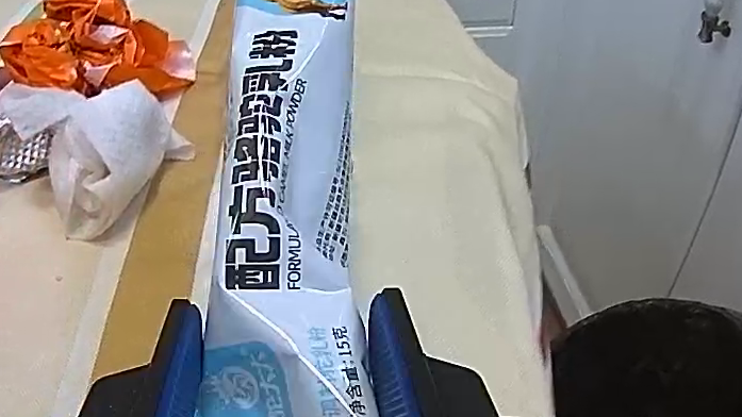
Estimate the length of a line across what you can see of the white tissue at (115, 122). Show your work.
Physical span ≈ 4.3 cm
Edges: (49, 164), (156, 97)
Span in the image = √((156 - 49)² + (164 - 97)²) = 126 px
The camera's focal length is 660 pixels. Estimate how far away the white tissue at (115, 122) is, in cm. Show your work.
Distance = focal length × physical span / span in the image = 660 × 4.3 / 126 = 22.5 cm
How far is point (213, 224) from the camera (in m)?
0.21
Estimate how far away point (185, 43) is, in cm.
30.2
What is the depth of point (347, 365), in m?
0.11
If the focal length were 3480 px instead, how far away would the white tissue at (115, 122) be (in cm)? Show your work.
Distance = focal length × physical span / span in the image = 3480 × 4.3 / 126 = 118.8 cm
